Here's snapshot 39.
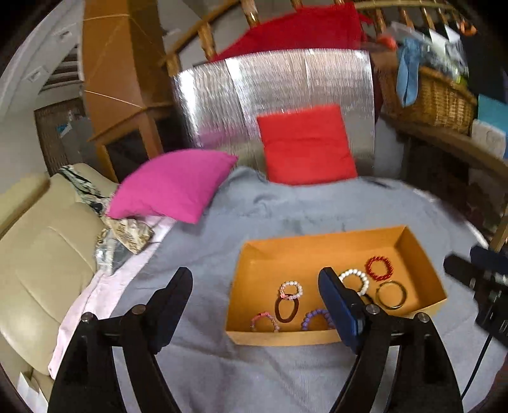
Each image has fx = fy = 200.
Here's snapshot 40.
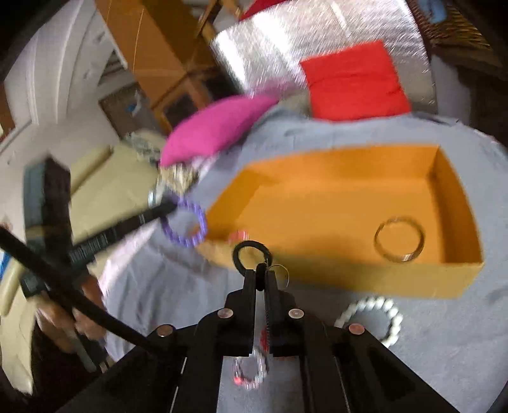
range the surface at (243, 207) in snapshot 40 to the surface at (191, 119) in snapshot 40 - 47.2 centimeters
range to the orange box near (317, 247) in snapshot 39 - 38.6 centimeters
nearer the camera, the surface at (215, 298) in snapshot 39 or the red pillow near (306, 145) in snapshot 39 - the surface at (215, 298) in snapshot 39
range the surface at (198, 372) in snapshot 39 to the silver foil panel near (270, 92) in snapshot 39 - 102.5 centimeters
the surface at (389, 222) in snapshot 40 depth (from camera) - 20.2 centimeters
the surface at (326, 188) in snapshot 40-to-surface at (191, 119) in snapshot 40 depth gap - 30.2 centimeters
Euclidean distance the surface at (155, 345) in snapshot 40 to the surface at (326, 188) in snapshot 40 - 32.2 centimeters
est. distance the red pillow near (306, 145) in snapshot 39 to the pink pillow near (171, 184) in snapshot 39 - 58.5 centimeters
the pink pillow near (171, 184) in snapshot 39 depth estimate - 49.6 centimeters
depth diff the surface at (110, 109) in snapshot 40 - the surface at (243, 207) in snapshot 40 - 236.2 centimeters
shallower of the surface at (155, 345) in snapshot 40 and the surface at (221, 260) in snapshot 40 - the surface at (155, 345) in snapshot 40
